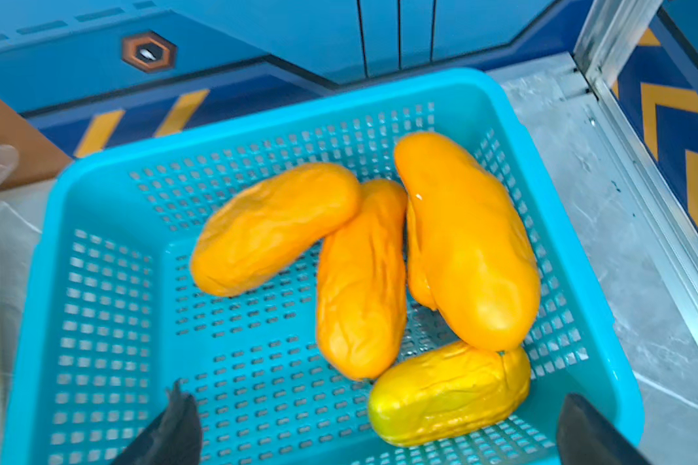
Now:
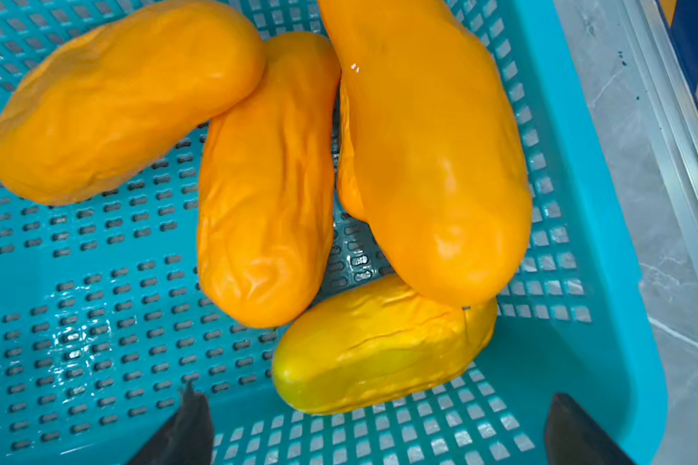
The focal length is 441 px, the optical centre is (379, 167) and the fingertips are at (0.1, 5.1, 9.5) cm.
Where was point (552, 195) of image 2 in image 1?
[552, 273]
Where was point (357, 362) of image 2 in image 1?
[428, 400]
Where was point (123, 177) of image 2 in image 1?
[265, 278]
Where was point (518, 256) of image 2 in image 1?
[532, 310]
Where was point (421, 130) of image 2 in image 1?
[462, 232]
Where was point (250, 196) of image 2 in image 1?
[353, 282]
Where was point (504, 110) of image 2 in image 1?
[514, 219]
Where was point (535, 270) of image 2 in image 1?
[551, 331]
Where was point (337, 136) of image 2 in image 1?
[407, 245]
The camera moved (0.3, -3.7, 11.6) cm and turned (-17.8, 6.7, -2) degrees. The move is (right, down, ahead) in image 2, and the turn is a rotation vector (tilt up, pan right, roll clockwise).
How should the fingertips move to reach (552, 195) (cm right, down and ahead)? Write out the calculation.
Same point in image 1: (552, 273)
Lens distortion: small
With the camera's turn undone = (552, 273) rotated by (17.8, -6.7, 2) degrees = (490, 137)
Shift in x = 490 - 552 = -62 px
Pixels from centre = 490 - 379 = 111 px
Depth = (focal length * move right - pixels from centre * move ahead) / shift = (441 * 0.3 - 111 * 11.6) / (-62) = (132.3 - 1287.6) / (-62) = -1155.3 / (-62) = 18.6 cm
Right of the camera = (x - centre x) * depth / focal length = (552 - 379) * 18.6 / 441 = 7.3 cm
Down from the camera = (y - centre y) * depth / focal length = (195 - 167) * 18.6 / 441 = 1.2 cm
From the fingertips = (right, down, depth) - fingertips = (7.3, 1.2, 18.6) - (0.1, 5.1, 9.5) = (7.2, -3.9, 9.1) cm
Between the fingers? no
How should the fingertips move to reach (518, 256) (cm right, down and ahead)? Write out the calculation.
Same point in image 1: (532, 310)
Lens distortion: small, but non-square pixels can throw off triangulation
Estimated depth: about 18.0 cm
Right of the camera: about 5.7 cm
Down from the camera: about 3.4 cm
From the fingertips = (right, down, depth) - fingertips = (5.7, 3.4, 18.0) - (0.1, 5.1, 9.5) = (5.6, -1.7, 8.5) cm
Between the fingers? no
